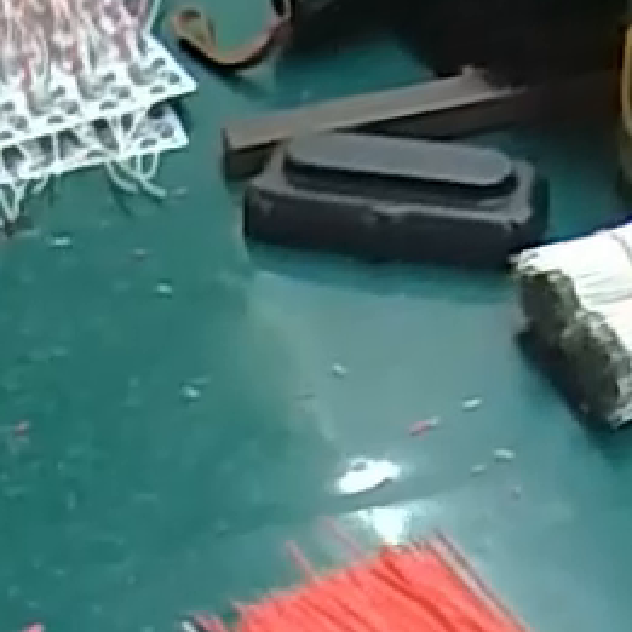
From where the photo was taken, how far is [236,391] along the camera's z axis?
488 millimetres

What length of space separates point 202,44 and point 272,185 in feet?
0.493

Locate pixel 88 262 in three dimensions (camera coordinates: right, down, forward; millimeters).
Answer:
(-83, -19, 546)

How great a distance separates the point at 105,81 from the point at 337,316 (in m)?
0.173

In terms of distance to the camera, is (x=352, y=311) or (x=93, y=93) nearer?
(x=352, y=311)

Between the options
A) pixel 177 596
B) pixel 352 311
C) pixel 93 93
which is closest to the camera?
pixel 177 596

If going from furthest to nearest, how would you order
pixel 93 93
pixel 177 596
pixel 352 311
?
pixel 93 93
pixel 352 311
pixel 177 596

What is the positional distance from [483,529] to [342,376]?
79 mm

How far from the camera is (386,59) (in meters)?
0.622

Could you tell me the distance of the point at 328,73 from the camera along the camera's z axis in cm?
63.4

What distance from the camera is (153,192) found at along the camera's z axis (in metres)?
0.578

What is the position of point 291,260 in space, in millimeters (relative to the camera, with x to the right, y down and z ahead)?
(-9, -20, 549)

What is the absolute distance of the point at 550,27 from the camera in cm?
58.3

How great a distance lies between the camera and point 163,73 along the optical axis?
62.7 centimetres

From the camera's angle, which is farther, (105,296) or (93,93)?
(93,93)

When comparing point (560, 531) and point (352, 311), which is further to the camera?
point (352, 311)

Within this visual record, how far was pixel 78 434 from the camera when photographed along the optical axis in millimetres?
476

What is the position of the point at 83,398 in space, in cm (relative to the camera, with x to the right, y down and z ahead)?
(-7.6, 2.7, 48.9)

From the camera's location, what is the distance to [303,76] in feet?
2.093

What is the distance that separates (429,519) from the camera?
0.440 metres

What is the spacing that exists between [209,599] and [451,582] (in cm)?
6.7

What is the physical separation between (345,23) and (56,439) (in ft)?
0.823

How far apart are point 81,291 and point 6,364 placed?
0.147 ft
